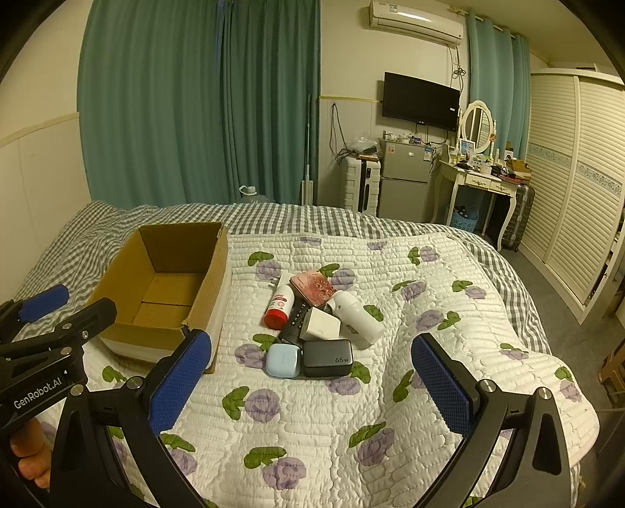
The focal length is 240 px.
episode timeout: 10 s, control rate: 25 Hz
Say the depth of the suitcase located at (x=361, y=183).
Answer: ~1.78 meters
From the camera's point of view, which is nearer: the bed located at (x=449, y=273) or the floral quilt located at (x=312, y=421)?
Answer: the floral quilt
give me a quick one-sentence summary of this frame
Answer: A bedroom seen past black gripper jaws with blue pads, with an open cardboard box and a pile of small items on a bed.
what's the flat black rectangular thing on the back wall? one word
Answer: Television
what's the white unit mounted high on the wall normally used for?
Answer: It's an air conditioner, used to cool or heat the room.
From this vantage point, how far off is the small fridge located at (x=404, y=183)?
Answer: ~1.77 meters
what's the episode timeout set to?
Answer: The episode timeout is 10 s.
